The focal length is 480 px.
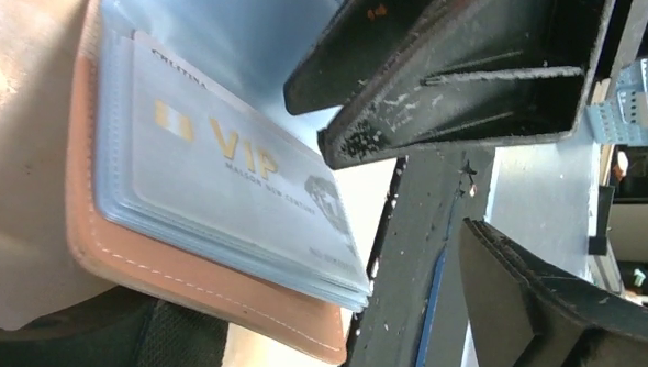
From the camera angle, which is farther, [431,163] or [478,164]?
[478,164]

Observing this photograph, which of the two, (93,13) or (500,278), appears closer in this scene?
(500,278)

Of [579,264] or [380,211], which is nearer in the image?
[380,211]

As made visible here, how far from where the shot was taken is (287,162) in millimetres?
156

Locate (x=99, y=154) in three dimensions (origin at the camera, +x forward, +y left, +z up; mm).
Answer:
(95, 43, 6)

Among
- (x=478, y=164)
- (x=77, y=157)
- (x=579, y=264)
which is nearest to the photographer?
(x=77, y=157)

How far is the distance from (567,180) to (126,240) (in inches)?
23.60

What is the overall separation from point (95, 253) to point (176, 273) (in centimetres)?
1.7

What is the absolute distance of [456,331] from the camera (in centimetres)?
29.6

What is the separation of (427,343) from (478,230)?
154mm

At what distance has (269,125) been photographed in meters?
0.16

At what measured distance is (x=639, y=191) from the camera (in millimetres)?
3852

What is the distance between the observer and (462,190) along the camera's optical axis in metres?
0.31

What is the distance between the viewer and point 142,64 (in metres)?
0.12

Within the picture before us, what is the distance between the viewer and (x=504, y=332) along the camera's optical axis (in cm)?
10.2

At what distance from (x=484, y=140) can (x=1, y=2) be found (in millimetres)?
133

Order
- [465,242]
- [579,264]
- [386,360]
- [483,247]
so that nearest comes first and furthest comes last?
[483,247] < [465,242] < [386,360] < [579,264]

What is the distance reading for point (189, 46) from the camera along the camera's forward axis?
147 millimetres

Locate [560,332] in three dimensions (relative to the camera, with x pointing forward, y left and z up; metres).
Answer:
(0.075, -0.039, -0.024)

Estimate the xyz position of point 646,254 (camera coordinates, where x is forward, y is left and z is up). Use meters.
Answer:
(3.960, -2.827, -0.623)

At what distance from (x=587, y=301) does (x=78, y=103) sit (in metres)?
0.11

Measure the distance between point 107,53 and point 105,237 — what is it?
0.05m

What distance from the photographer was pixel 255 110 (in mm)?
163
